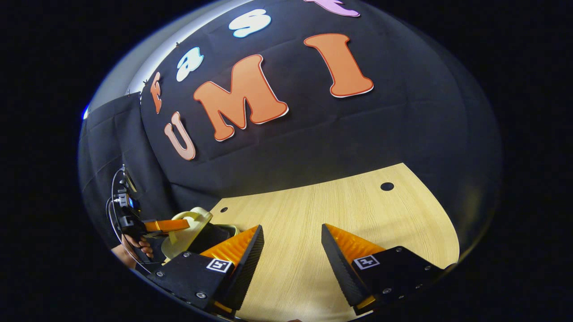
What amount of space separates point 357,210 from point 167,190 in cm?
128.3

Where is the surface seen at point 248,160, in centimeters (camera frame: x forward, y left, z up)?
(60.9, 17.2, 2.5)

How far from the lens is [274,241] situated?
420mm

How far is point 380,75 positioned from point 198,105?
726mm

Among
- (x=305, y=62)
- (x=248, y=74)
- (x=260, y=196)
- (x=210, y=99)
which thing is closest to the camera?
(x=305, y=62)

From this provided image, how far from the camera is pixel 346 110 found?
0.41 meters

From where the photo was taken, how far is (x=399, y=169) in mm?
474

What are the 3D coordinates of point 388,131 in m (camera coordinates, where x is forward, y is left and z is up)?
(0.415, -0.366, 0.141)

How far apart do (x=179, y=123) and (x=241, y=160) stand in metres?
0.43

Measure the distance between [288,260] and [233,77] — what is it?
2.329 feet

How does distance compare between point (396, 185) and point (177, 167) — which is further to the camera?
point (177, 167)

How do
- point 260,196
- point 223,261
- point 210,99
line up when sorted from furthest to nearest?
point 260,196 > point 210,99 > point 223,261

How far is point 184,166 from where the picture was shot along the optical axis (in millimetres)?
727

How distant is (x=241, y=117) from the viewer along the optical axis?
1.612 feet

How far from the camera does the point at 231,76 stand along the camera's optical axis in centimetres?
40.1

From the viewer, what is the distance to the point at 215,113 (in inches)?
19.70

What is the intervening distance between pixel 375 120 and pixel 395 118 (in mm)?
87

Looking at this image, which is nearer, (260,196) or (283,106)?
(283,106)

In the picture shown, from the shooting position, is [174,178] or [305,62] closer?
[305,62]

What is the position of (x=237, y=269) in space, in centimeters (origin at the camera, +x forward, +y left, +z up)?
(6.8, 3.4, -7.9)

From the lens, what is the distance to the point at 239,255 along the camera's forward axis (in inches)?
3.36

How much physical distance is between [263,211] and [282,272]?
339mm

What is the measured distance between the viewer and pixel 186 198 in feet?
2.90
